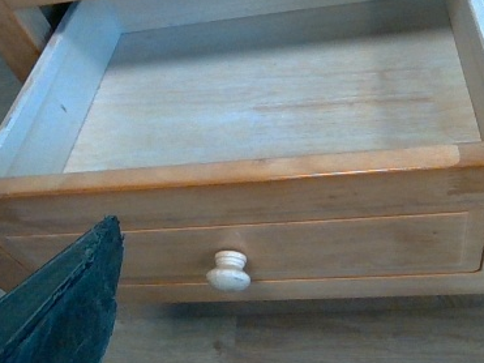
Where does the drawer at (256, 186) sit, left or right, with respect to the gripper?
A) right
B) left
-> B
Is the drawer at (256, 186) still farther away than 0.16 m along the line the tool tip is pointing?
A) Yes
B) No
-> B
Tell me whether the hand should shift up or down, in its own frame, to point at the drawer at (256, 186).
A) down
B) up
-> A
